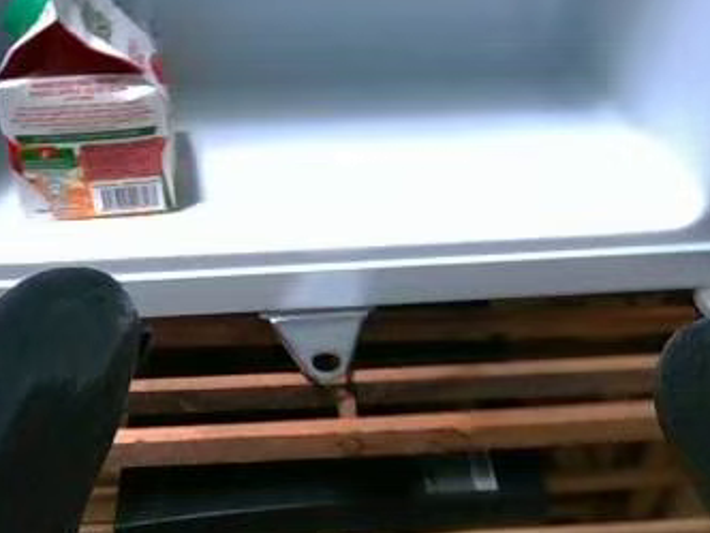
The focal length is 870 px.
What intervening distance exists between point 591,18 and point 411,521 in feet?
1.006

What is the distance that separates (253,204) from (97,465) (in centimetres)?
32.1

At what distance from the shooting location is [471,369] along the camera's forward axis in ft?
1.228

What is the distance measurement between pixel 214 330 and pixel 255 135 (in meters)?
0.121

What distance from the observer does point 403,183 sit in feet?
1.391

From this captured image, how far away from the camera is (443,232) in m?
0.389

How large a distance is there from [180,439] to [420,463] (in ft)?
0.718

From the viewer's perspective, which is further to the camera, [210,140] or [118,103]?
[210,140]

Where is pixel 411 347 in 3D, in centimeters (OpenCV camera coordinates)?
(2.6, 3.8, 40.5)

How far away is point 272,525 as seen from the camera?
1.643 ft

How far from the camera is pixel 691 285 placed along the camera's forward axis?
397mm

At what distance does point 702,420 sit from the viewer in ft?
0.312

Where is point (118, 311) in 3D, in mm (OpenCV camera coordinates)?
(-26, 5, 94)

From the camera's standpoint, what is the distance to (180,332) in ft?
1.288

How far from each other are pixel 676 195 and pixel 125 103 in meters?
0.250

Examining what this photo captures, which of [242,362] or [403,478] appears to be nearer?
[242,362]

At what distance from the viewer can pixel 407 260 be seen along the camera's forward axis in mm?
383

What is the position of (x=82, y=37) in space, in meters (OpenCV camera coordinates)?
(-0.109, -0.091, 0.337)

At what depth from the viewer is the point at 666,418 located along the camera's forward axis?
0.103 meters

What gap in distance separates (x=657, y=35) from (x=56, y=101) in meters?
0.280
